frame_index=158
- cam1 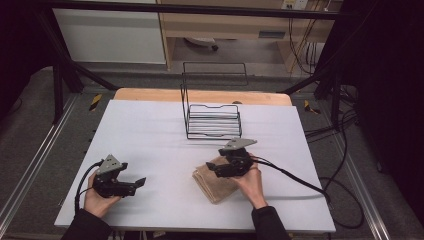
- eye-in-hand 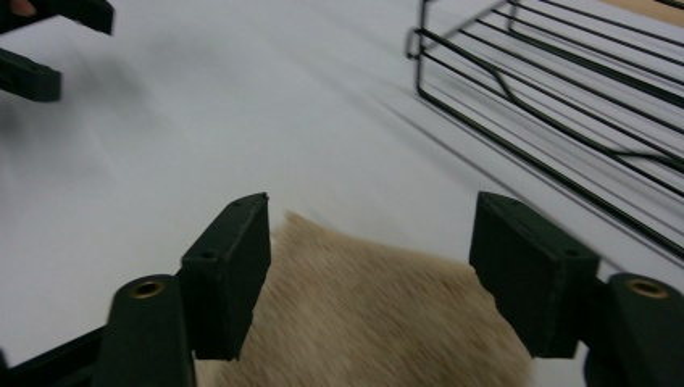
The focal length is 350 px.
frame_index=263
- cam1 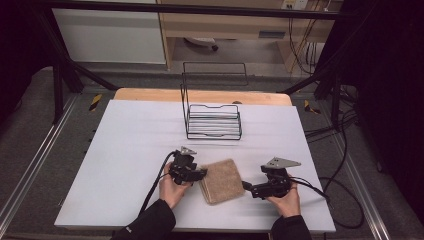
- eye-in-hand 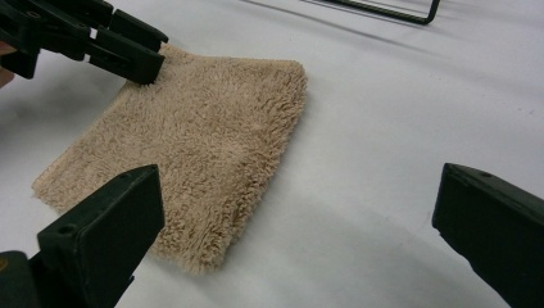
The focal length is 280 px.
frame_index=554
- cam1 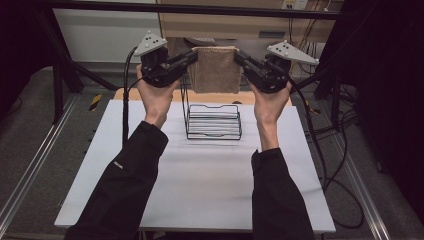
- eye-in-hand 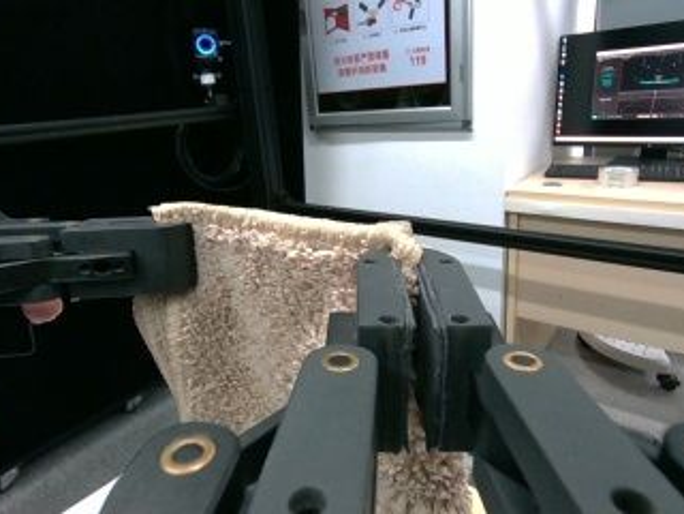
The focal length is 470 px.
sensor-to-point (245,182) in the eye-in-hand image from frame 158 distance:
0.218 metres
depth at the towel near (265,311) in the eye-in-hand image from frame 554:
0.153 metres
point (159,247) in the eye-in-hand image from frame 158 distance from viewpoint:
0.196 metres
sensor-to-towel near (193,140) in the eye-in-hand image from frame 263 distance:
0.159 metres
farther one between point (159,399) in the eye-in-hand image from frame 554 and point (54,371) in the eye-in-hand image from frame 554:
Point (159,399) in the eye-in-hand image from frame 554
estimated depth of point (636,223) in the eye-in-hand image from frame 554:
1.113 metres
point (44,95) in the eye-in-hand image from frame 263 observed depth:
0.239 metres
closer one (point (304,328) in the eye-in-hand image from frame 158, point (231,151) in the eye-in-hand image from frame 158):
Point (304,328) in the eye-in-hand image from frame 158
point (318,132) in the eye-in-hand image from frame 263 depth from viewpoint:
0.162 metres
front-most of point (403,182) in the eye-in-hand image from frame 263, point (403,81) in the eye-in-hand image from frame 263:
Point (403,182) in the eye-in-hand image from frame 263
